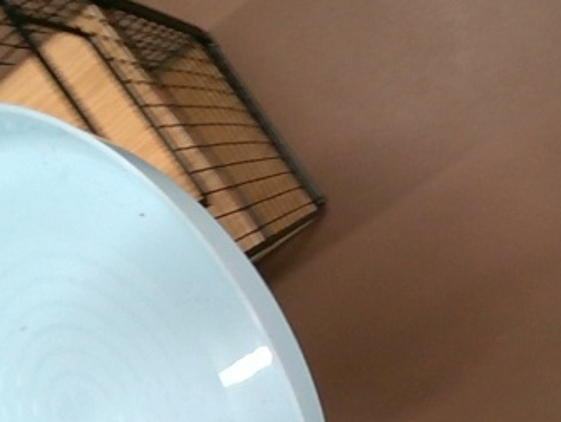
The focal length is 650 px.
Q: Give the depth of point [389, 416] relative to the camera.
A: Estimated at 507 mm.
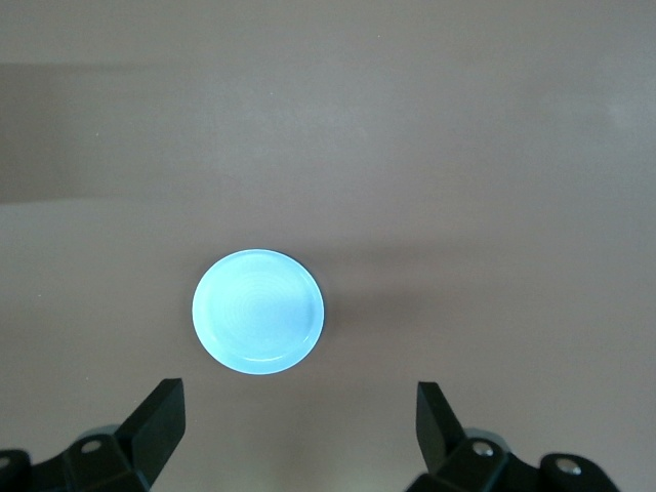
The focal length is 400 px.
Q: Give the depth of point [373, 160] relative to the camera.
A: Estimated at 545 mm.
